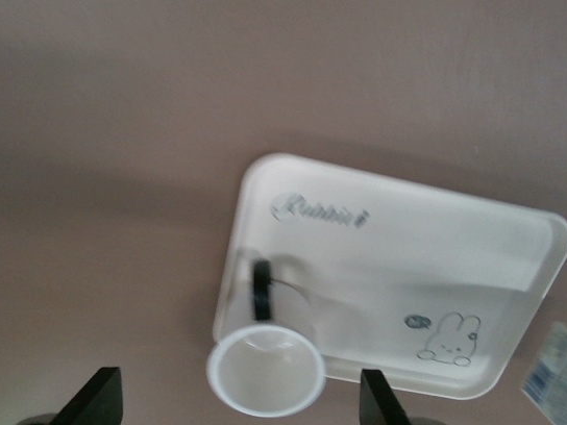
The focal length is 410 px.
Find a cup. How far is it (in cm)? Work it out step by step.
Location: (281, 360)
Edge pixels: (249, 414), (298, 292)
Apparent size = √((298 − 249)² + (414 − 292)²) = 131 px
Physical size ≈ 12.2 cm
Depth = focal length × physical size / apparent size = 410 × 12.2 / 131 = 38.2 cm
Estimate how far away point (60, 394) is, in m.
0.46
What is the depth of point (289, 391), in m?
0.37
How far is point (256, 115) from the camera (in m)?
0.34
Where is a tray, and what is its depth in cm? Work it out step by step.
Location: (423, 280)
Edge pixels: (228, 248), (533, 315)
Apparent size = √((533 − 228)² + (315 − 248)²) = 312 px
Physical size ≈ 31.5 cm
Depth = focal length × physical size / apparent size = 410 × 31.5 / 312 = 41.4 cm
